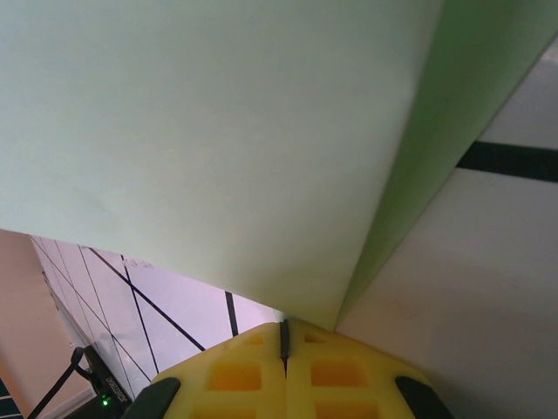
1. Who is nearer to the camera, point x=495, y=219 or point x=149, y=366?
point x=495, y=219
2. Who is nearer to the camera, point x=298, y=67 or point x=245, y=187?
point x=298, y=67
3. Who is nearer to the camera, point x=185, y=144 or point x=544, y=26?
point x=544, y=26
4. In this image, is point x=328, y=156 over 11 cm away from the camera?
no
